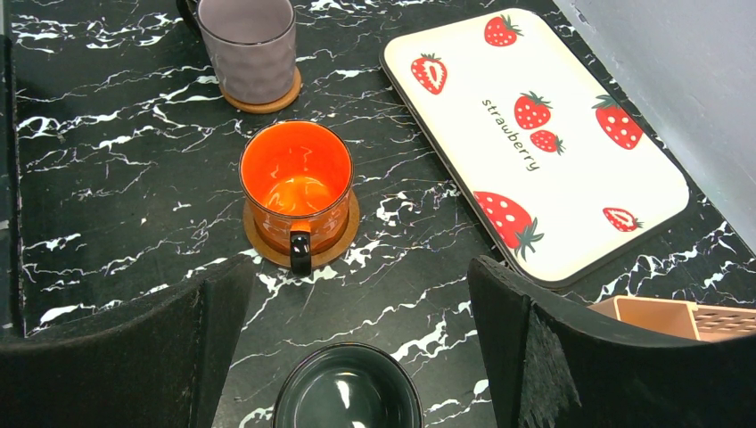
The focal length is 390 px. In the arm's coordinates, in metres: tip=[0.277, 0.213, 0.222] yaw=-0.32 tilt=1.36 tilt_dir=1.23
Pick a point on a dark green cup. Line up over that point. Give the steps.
Dark green cup: pixel (348, 390)
Spot straight below the gripper: (336, 349)
Gap right in the picture ≈ 0.011 m
Gap up in the picture ≈ -0.032 m
Picture right, in the arm's axes = (cos(yaw), sin(yaw)) = (cos(-0.32), sin(-0.32)) = (0.949, -0.315)
Picture up, in the arm's axes = (-sin(yaw), cos(yaw)) = (0.315, 0.949)
Move = gap right * picture right + gap up * picture up = 0.011 * (0.949, -0.315) + (-0.032) * (0.315, 0.949) = (0.000, -0.034) m
Goal = tip + move = (0.277, 0.213) + (0.000, -0.034) = (0.277, 0.179) m
Length of the move = sqrt(0.000^2 + (-0.034)^2) = 0.034 m
Lined up to begin with (within 0.02 m)? 0.034 >= 0.02, so no
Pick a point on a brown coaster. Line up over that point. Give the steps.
Brown coaster: pixel (260, 109)
Spot straight below the gripper: (336, 349)
Gap right in the picture ≈ -0.093 m
Gap up in the picture ≈ 0.244 m
Picture right, in the arm's axes = (cos(yaw), sin(yaw)) = (cos(-0.32), sin(-0.32)) = (0.949, -0.315)
Picture up, in the arm's axes = (-sin(yaw), cos(yaw)) = (0.315, 0.949)
Move = gap right * picture right + gap up * picture up = -0.093 * (0.949, -0.315) + 0.244 * (0.315, 0.949) = (-0.011, 0.261) m
Goal = tip + move = (0.277, 0.213) + (-0.011, 0.261) = (0.266, 0.474) m
Length of the move = sqrt((-0.011)^2 + 0.261^2) = 0.261 m
Lined up to begin with (within 0.02 m)? 0.261 >= 0.02, so no
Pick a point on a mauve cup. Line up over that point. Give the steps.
Mauve cup: pixel (245, 26)
Spot straight below the gripper: (336, 349)
Gap right in the picture ≈ -0.104 m
Gap up in the picture ≈ 0.285 m
Picture right, in the arm's axes = (cos(yaw), sin(yaw)) = (cos(-0.32), sin(-0.32)) = (0.949, -0.315)
Picture up, in the arm's axes = (-sin(yaw), cos(yaw)) = (0.315, 0.949)
Move = gap right * picture right + gap up * picture up = -0.104 * (0.949, -0.315) + 0.285 * (0.315, 0.949) = (-0.009, 0.303) m
Goal = tip + move = (0.277, 0.213) + (-0.009, 0.303) = (0.268, 0.516) m
Length of the move = sqrt((-0.009)^2 + 0.303^2) = 0.303 m
Lined up to begin with (within 0.02 m)? 0.303 >= 0.02, so no
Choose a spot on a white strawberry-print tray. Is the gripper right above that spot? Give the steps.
White strawberry-print tray: pixel (573, 185)
Spot straight below the gripper: (336, 349)
Gap right in the picture ≈ 0.260 m
Gap up in the picture ≈ 0.181 m
Picture right, in the arm's axes = (cos(yaw), sin(yaw)) = (cos(-0.32), sin(-0.32)) = (0.949, -0.315)
Picture up, in the arm's axes = (-sin(yaw), cos(yaw)) = (0.315, 0.949)
Move = gap right * picture right + gap up * picture up = 0.260 * (0.949, -0.315) + 0.181 * (0.315, 0.949) = (0.304, 0.090) m
Goal = tip + move = (0.277, 0.213) + (0.304, 0.090) = (0.581, 0.303) m
Length of the move = sqrt(0.304^2 + 0.090^2) = 0.317 m
Lined up (within 0.02 m)? 0.317 >= 0.02, so no
